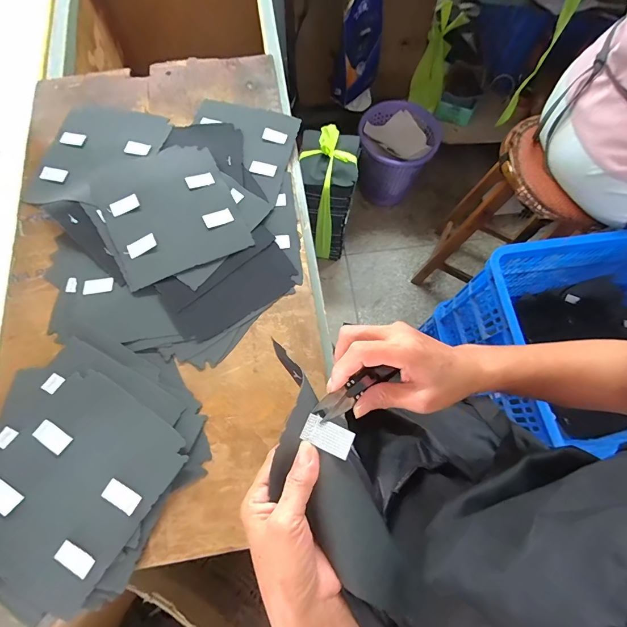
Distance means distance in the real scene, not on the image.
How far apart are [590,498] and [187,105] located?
0.69 m

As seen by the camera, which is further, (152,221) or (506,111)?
(506,111)

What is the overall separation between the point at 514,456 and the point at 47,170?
0.72 metres

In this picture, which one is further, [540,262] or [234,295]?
[540,262]

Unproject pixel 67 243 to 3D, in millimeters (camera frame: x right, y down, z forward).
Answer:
(-335, -95, 466)

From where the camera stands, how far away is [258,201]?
0.49 metres

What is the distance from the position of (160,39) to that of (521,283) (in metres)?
1.20

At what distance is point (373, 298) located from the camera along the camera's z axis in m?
1.32

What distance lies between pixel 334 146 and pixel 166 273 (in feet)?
2.48

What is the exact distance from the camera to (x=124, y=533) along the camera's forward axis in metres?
0.35

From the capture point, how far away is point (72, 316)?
0.42 metres

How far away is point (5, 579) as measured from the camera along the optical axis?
0.34 m

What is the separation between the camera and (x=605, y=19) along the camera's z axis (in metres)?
1.02

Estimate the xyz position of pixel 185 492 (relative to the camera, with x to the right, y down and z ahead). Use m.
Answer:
(-0.139, 0.195, 0.375)

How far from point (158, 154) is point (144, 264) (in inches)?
7.58

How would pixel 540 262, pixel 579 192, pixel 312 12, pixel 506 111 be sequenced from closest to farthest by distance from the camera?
1. pixel 579 192
2. pixel 540 262
3. pixel 506 111
4. pixel 312 12

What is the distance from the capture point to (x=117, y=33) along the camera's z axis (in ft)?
3.13

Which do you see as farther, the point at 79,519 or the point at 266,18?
the point at 266,18

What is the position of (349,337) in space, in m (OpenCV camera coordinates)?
(0.028, 0.019, 0.266)

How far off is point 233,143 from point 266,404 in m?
0.40

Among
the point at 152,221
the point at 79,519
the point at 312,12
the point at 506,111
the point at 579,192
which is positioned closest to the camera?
the point at 79,519

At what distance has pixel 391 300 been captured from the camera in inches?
51.82

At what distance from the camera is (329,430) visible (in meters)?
0.25
